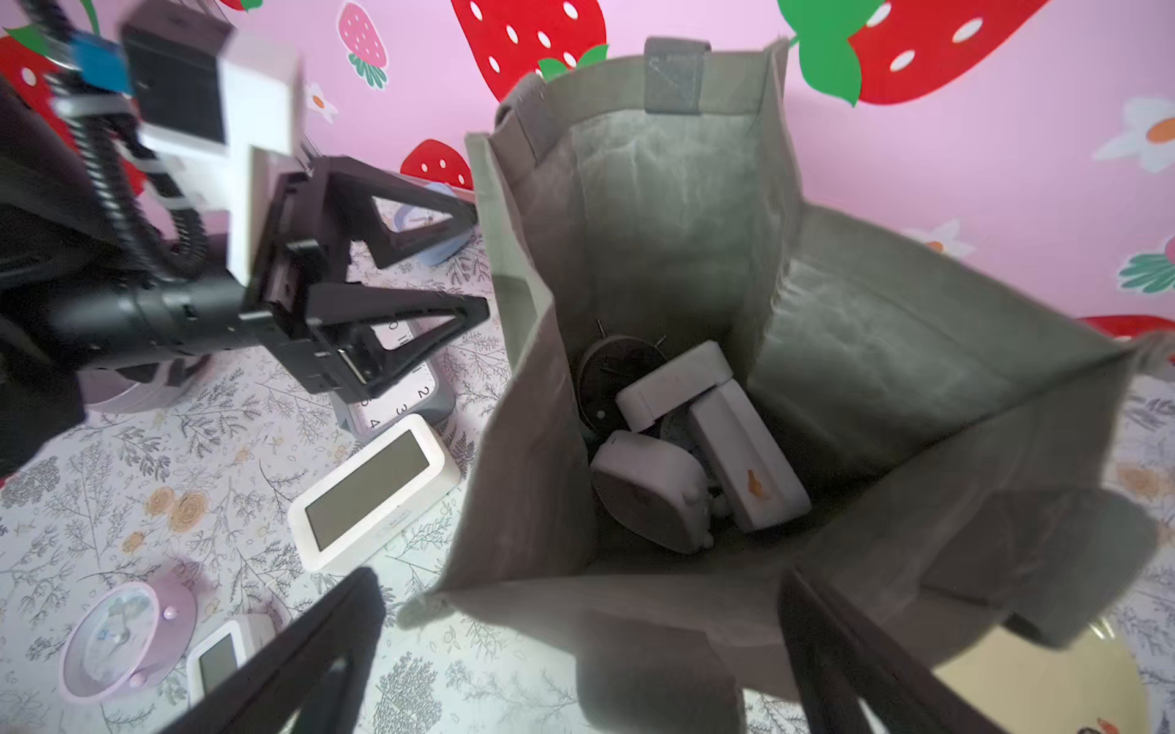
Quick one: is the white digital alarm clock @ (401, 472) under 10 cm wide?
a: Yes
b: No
a
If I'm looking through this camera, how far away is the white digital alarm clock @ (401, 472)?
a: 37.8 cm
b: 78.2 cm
a
